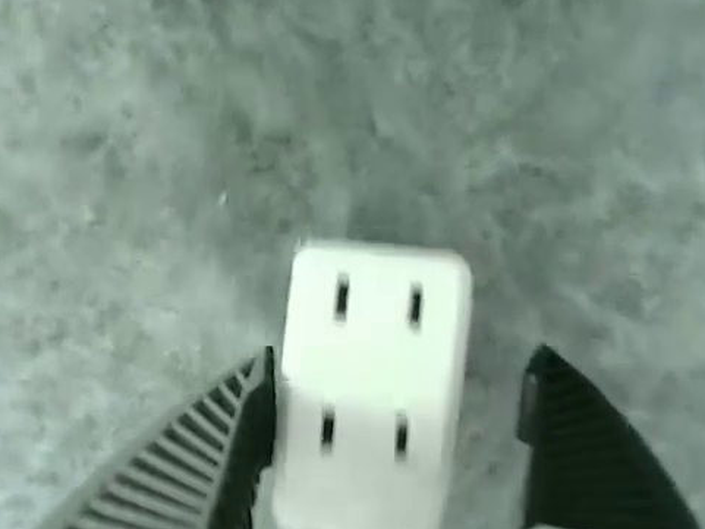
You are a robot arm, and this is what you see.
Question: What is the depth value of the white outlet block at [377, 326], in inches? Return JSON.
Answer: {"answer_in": 4.2}

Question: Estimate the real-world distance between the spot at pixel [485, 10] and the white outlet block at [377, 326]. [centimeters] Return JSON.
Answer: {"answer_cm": 5.6}

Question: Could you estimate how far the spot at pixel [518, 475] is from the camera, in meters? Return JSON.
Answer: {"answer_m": 0.150}

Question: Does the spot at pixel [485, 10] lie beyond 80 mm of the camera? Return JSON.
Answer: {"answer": true}

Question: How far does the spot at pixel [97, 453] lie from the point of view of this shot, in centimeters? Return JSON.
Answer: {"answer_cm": 14.2}

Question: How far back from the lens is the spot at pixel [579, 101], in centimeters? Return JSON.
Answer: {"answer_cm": 11.7}

